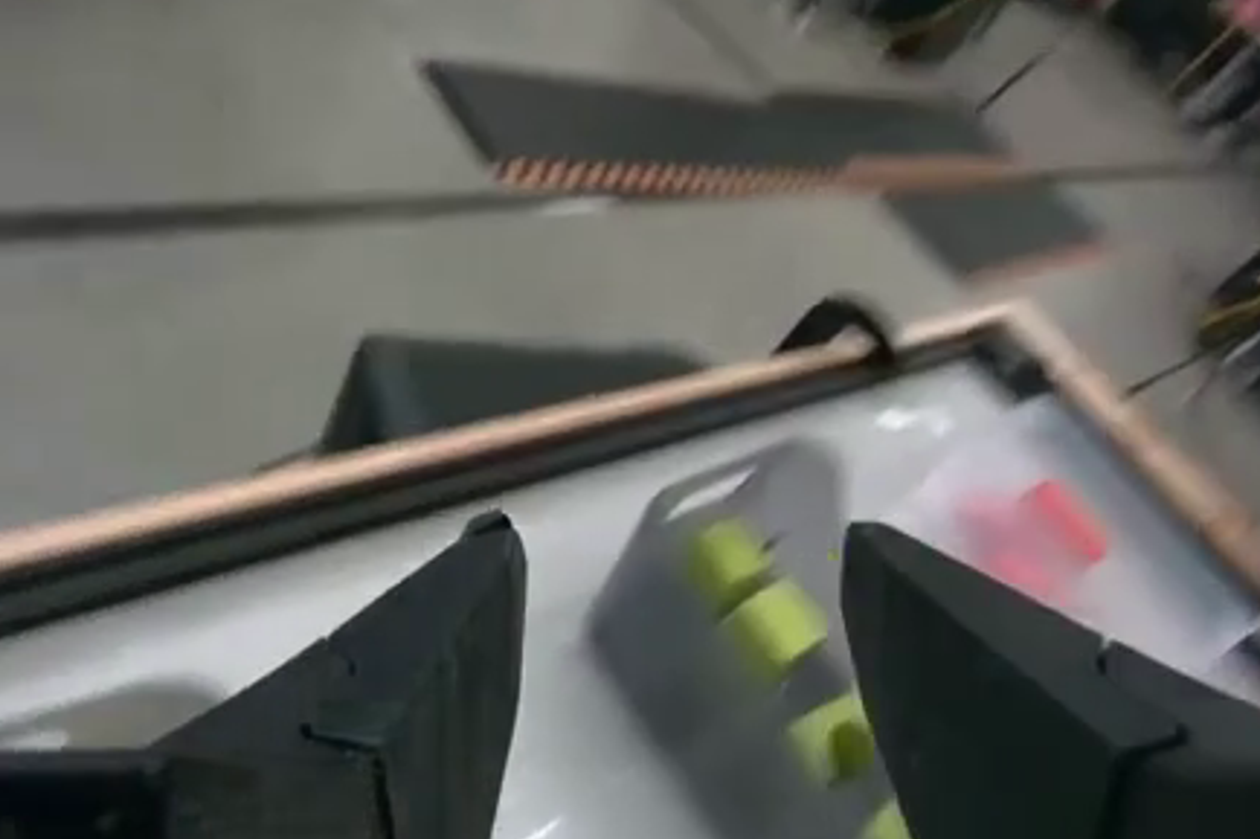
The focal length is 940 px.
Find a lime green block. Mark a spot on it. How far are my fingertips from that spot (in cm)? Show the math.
Where the fingertips would meet: pixel (690, 558), depth ≈ 11.0 cm
Lime green block: pixel (773, 628), depth ≈ 39.2 cm
Forward = object depth - fingertip depth = 39.2 - 11.0 = 28.2 cm
Right of the fingertips ≈ 6.1 cm
Down from the fingertips ≈ 7.9 cm
Straight-line distance = sqrt(forward^2 + right^2 + down^2) = sqrt(28.2^2 + 6.1^2 + 7.9^2) = 29.9 cm
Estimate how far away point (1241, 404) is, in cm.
322.7
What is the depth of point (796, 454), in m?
0.461
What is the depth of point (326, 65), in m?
2.191
